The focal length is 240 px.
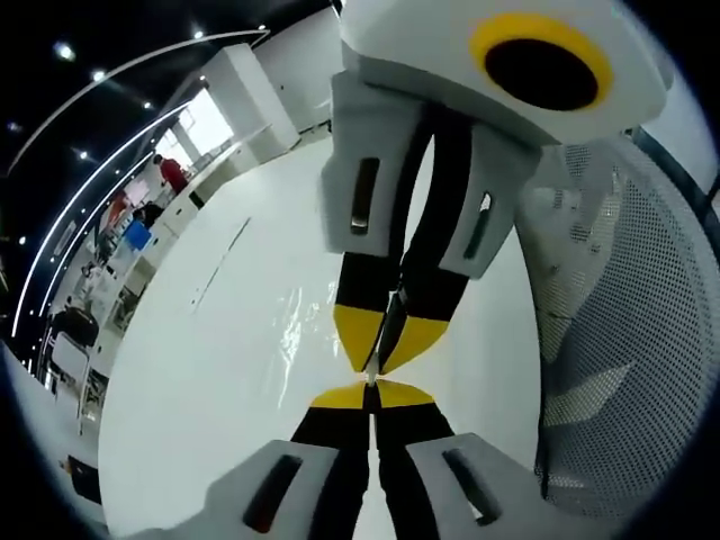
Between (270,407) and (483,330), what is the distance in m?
0.252

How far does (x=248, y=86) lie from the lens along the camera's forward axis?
8.903 feet

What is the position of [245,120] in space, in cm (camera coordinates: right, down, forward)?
(-217.2, -274.8, 323.6)

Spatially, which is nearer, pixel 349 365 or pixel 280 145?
pixel 349 365

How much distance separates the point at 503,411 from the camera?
15.7 centimetres

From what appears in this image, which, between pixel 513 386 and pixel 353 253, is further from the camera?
pixel 513 386

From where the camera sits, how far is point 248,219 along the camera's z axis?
23.05 inches

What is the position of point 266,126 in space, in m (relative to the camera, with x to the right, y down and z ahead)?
(-1.606, -2.351, 3.039)

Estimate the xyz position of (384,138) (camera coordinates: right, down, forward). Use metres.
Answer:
(0.006, -0.045, 0.071)

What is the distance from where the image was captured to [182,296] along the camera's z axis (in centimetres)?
48.3

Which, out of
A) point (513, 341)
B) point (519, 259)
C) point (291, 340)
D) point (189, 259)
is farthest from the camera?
point (189, 259)

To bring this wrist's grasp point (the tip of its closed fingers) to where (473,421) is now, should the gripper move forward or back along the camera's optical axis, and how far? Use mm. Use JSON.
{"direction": "forward", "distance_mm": 38}

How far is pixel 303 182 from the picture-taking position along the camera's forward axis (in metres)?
0.595

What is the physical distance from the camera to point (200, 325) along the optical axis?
38.2cm

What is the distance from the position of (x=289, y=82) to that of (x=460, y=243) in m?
5.246

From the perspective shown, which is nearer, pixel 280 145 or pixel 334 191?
pixel 334 191

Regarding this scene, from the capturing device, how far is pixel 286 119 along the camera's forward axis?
3.549 meters

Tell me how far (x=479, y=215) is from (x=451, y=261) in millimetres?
23

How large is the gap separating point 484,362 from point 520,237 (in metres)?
0.163

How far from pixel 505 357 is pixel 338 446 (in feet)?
0.617

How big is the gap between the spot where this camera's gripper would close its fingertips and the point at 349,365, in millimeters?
127

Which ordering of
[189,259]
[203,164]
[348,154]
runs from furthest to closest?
[203,164] > [189,259] > [348,154]

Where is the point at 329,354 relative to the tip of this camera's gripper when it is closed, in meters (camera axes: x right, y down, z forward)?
(-0.040, 0.041, 0.133)

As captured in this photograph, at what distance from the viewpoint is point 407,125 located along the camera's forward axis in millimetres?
67

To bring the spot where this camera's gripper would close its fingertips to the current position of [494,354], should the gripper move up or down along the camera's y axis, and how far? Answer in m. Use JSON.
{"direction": "down", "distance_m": 0.026}

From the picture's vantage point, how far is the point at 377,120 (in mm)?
67

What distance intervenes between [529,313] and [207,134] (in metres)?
5.695
